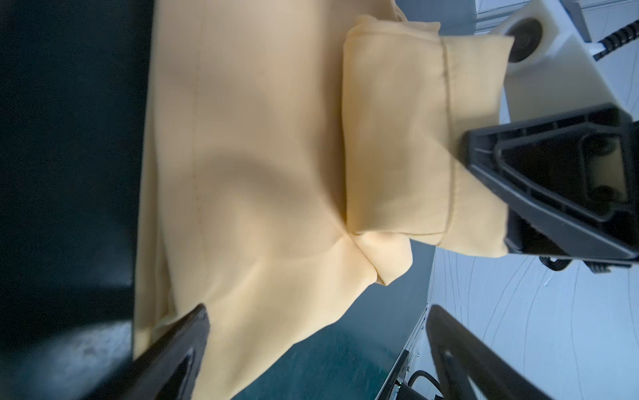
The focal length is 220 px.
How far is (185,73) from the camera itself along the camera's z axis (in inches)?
3.16

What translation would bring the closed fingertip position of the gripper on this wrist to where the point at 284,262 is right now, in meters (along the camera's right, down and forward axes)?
(-0.017, -0.016, 0.030)

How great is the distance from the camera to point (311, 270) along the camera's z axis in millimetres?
138

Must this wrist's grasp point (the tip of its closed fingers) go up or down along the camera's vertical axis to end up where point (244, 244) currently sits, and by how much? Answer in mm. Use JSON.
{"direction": "up", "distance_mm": 30}

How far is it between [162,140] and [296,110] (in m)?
0.060

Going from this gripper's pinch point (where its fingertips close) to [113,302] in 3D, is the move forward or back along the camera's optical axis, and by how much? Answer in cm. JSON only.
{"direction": "back", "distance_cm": 1.8}

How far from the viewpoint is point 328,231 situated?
14.8 cm

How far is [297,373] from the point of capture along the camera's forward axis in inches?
6.58

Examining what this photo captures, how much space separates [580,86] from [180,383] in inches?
8.72

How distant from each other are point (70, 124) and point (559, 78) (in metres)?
0.212

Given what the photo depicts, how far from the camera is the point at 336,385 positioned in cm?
22.5

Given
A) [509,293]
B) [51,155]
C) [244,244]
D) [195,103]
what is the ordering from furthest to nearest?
1. [509,293]
2. [244,244]
3. [195,103]
4. [51,155]

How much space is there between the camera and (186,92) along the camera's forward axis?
0.263ft

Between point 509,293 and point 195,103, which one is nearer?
point 195,103

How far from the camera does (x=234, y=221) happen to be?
0.324 ft

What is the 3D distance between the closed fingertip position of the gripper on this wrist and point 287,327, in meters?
0.043

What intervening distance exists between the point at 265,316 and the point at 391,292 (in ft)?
0.836

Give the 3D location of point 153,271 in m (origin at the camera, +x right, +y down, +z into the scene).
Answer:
(-0.060, 0.026, 0.082)

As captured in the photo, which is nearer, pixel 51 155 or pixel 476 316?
pixel 51 155

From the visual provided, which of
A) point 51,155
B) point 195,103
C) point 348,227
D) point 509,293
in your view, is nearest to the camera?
point 51,155

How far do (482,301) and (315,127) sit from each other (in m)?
0.686

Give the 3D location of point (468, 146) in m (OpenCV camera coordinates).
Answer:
(0.074, -0.022, 0.109)

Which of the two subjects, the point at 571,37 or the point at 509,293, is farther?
the point at 509,293

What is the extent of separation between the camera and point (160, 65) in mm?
75

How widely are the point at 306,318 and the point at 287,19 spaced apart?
0.151 m

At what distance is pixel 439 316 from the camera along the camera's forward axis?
0.086m

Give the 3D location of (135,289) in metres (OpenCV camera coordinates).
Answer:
(-0.064, 0.031, 0.080)
